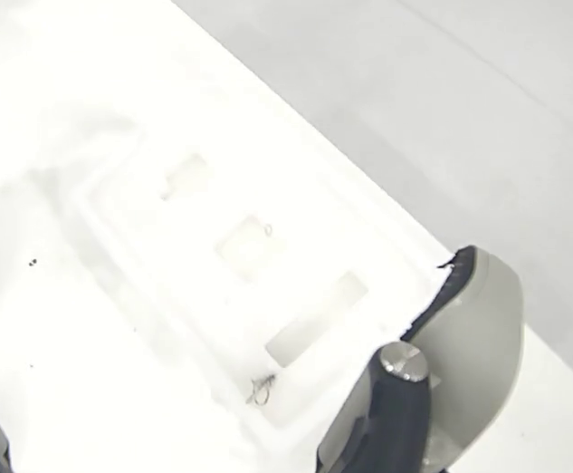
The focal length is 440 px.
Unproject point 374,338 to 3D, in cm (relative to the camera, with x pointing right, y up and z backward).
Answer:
(6.9, -8.3, -37.5)

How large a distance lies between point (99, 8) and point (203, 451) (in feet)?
1.654

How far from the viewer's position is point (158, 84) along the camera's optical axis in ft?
1.491

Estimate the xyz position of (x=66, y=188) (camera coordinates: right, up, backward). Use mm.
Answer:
(-237, 54, -428)

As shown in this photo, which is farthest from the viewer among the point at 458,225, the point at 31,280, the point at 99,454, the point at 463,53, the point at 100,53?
the point at 463,53

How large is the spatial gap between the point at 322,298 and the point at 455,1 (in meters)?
1.153

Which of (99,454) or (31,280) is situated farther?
(31,280)

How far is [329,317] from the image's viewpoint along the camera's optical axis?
0.379m

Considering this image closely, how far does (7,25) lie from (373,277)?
0.527 metres

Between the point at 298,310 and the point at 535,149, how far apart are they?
956mm

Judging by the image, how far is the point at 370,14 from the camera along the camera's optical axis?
120.5 centimetres

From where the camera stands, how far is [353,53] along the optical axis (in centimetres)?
117.3

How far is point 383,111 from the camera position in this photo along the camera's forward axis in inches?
44.47

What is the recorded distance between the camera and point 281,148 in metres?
0.411

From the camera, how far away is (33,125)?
0.444 metres

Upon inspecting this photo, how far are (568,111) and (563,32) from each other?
23.0cm

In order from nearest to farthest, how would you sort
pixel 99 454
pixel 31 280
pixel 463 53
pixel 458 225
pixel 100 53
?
pixel 99 454 → pixel 31 280 → pixel 100 53 → pixel 458 225 → pixel 463 53

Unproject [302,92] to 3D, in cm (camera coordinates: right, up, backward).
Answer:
(3.7, 37.5, -113.9)

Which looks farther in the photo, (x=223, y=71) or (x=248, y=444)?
(x=223, y=71)

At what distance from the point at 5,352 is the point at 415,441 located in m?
0.438

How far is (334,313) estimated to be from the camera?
0.380m

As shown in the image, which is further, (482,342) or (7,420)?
(7,420)

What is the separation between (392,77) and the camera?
1155 mm
